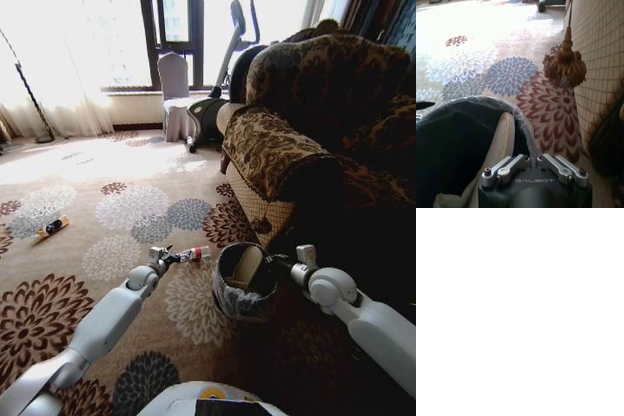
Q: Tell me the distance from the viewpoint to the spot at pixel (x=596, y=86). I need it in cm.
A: It's roughly 44.9 cm from the lens.
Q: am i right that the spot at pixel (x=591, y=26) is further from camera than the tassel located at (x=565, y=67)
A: Yes
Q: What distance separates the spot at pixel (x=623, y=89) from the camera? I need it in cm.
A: Depth: 34.5 cm.
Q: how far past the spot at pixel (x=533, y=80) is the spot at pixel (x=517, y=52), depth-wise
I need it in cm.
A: That's about 25.0 cm.
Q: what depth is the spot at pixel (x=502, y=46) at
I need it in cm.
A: The depth is 123.2 cm.
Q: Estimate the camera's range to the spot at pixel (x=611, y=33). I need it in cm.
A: 40.1 cm, roughly.
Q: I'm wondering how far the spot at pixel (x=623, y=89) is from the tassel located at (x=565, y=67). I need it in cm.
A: My estimate is 17.0 cm.
